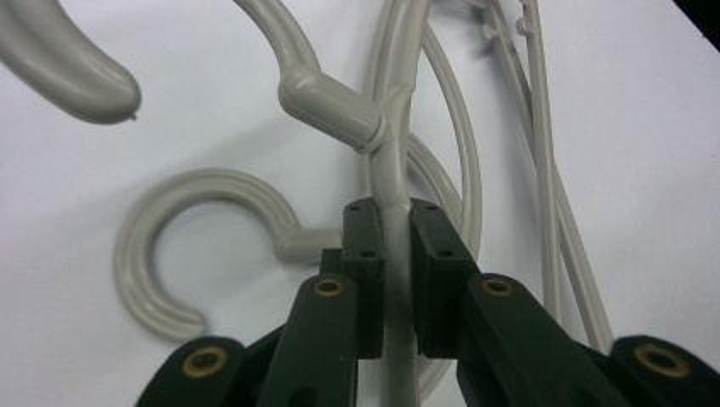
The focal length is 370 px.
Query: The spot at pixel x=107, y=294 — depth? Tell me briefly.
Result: From the viewpoint of this photo, the spot at pixel x=107, y=294 is 12.8 cm away.
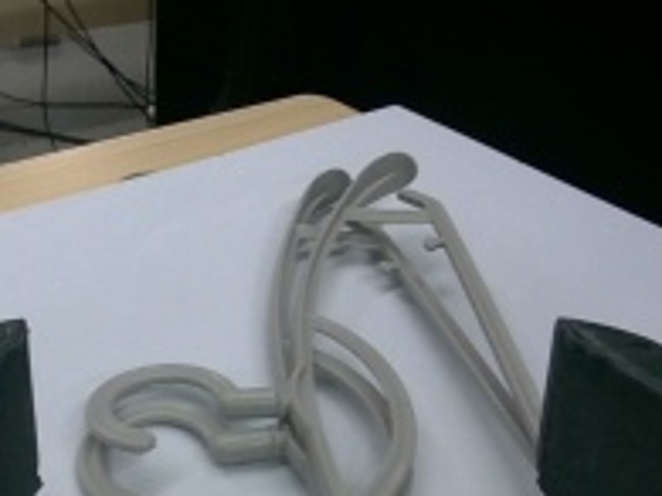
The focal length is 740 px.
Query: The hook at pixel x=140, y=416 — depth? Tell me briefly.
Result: From the viewpoint of this photo, the hook at pixel x=140, y=416 is 30.8 cm away.
